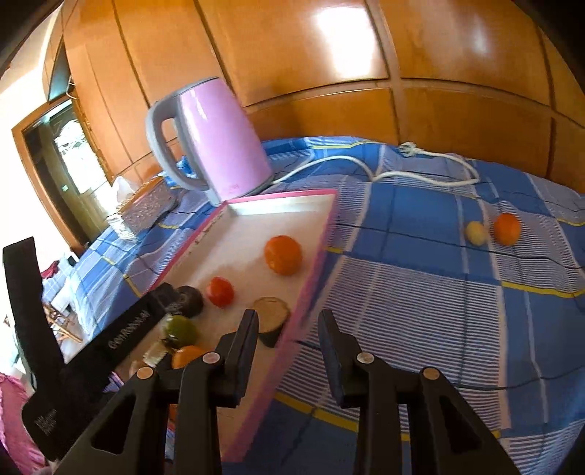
- To put the small yellow fruit at x=475, y=233 on the opposite side of the red tomato at x=219, y=291 in the camera's view, should it be moved right or left?
- Left
- Suppose I flip the picture like a mirror. Where does the small yellow fruit at x=475, y=233 land relative to the red tomato at x=219, y=291: left or right?
- Left
